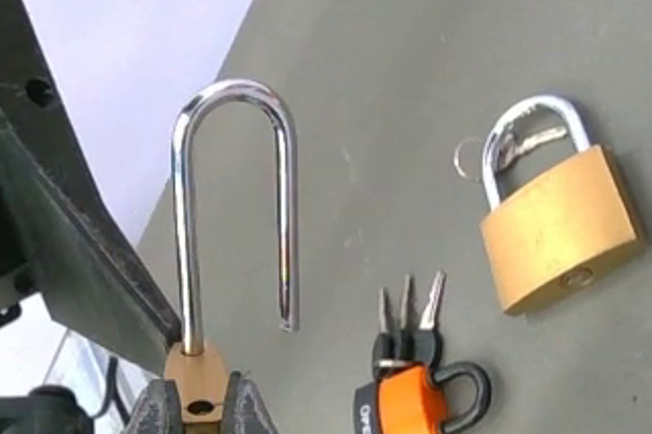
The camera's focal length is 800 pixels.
Input: The tiny brass padlock near (567,229) width?
1) 4.9 inches
2) 6.9 inches
3) 3.5 inches
4) 2.5 inches
Output: 4
Input: Could you estimate how far the tiny brass padlock near (567,229) is from the camera?
1) 43.6 inches
2) 7.2 inches
3) 23.9 inches
4) 13.1 inches
Output: 4
